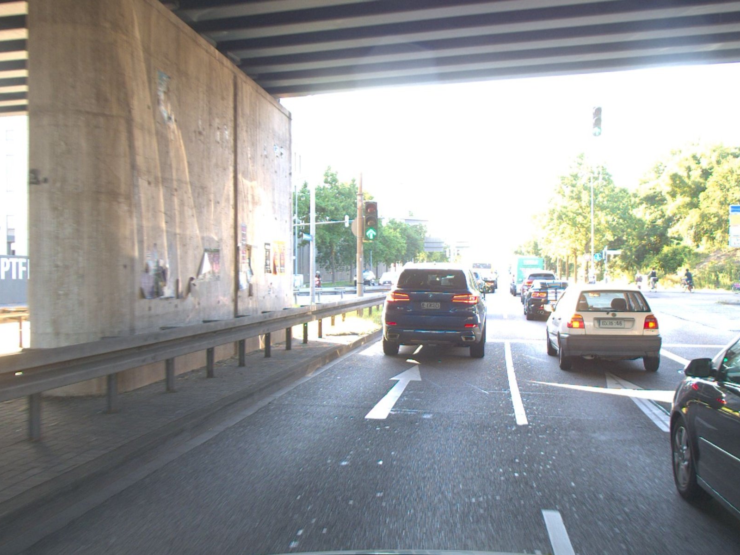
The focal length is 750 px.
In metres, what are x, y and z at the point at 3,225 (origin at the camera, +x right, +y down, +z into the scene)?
(-30.16, -4.14, 61.75)

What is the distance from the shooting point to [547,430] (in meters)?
7.64

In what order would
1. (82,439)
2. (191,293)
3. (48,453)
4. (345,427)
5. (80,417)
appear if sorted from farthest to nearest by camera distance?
(191,293), (345,427), (80,417), (82,439), (48,453)

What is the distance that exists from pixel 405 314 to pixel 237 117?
4.43 meters

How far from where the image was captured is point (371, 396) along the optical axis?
31.4 feet

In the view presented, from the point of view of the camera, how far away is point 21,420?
23.0 ft

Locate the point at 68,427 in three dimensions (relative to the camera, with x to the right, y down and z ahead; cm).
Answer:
(-270, 128, 672)

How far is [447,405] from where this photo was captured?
8965 millimetres

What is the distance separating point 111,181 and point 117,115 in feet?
2.44

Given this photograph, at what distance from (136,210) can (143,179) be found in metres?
0.41

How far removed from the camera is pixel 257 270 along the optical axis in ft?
45.2

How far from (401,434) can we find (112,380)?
9.49 feet

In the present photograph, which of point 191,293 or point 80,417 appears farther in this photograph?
point 191,293

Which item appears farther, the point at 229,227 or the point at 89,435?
the point at 229,227

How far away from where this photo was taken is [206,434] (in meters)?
7.19

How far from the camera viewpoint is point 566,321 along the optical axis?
12.6 m

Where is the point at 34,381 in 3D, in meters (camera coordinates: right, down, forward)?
(-2.44, 0.72, 5.47)

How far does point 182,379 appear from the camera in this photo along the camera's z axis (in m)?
9.79

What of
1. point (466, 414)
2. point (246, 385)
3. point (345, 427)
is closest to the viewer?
point (345, 427)

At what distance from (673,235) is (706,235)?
280 inches

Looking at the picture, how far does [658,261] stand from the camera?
234 ft

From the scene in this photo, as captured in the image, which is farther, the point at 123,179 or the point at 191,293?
the point at 191,293

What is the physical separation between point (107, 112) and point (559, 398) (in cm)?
647
